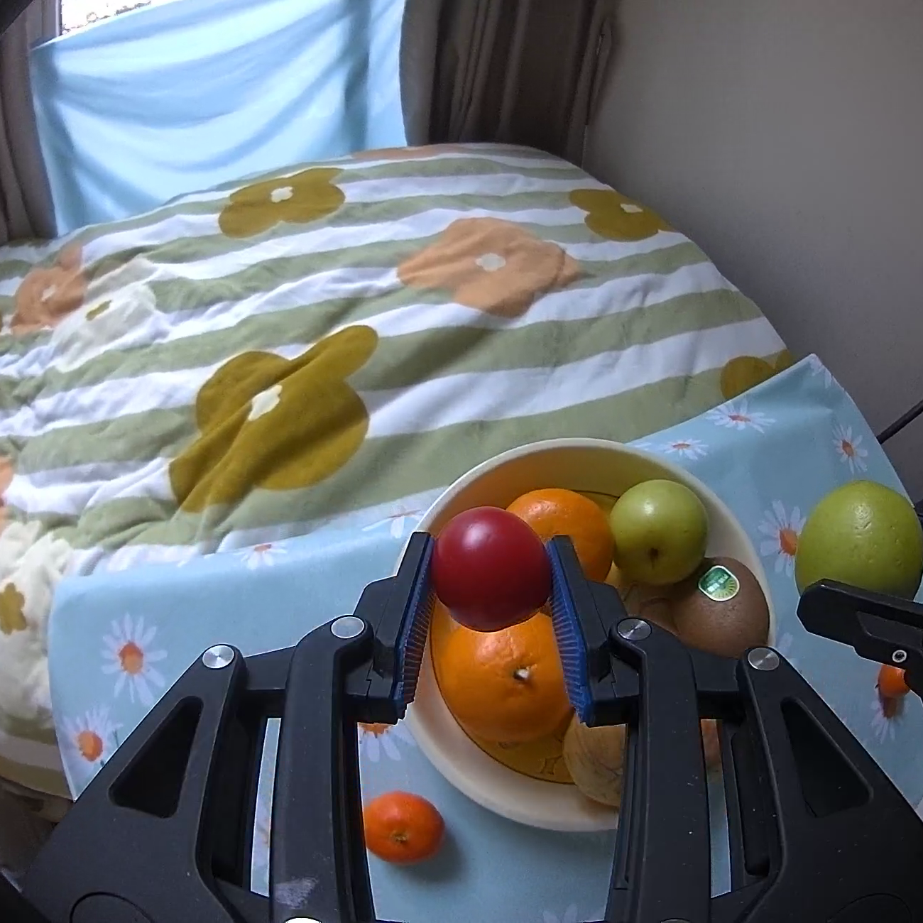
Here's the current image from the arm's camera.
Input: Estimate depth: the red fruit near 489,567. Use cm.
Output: 10.1 centimetres.
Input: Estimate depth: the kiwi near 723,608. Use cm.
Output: 17.7 centimetres.
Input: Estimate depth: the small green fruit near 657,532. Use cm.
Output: 19.2 centimetres.
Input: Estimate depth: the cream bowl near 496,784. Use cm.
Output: 14.2 centimetres.
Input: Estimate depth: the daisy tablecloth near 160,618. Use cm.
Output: 17.6 centimetres.
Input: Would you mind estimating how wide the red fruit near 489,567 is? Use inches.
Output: 1.2 inches.
